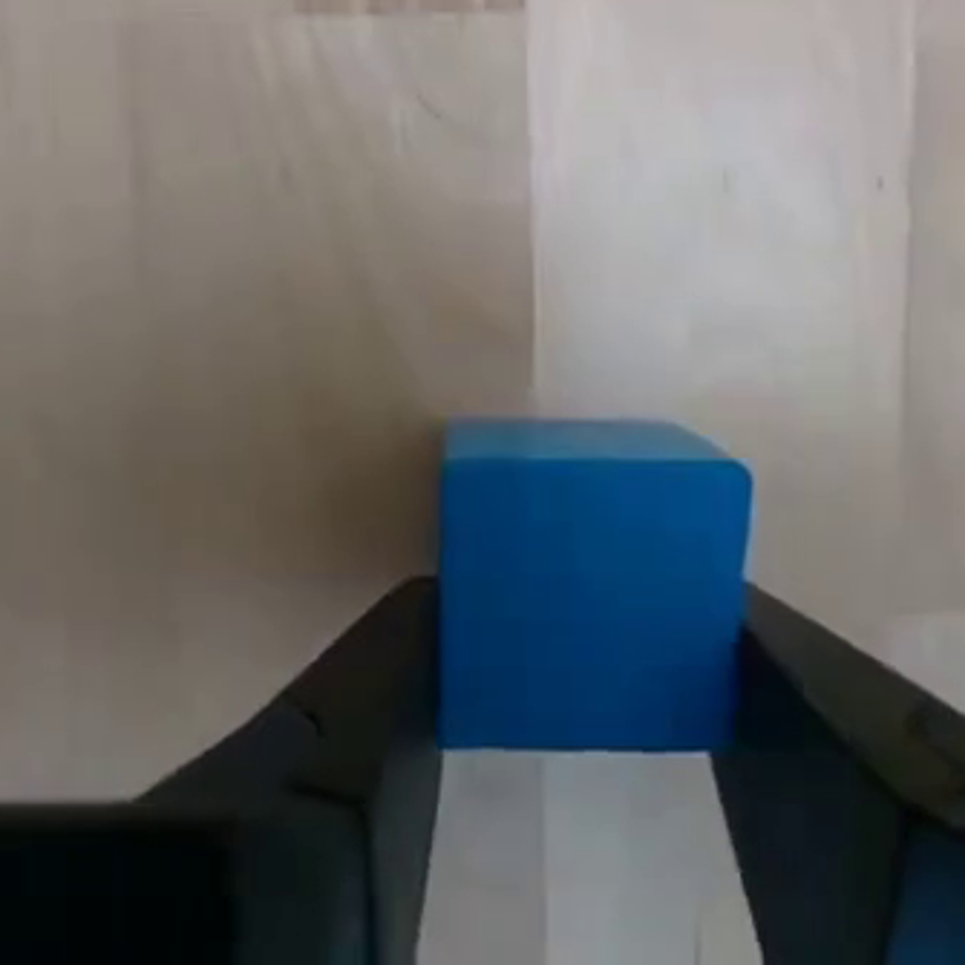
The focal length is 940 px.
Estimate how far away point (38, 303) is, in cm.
10.8
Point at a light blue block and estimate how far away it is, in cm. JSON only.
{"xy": [591, 505], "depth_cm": 8.8}
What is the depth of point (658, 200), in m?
0.110
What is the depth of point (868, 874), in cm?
6.7
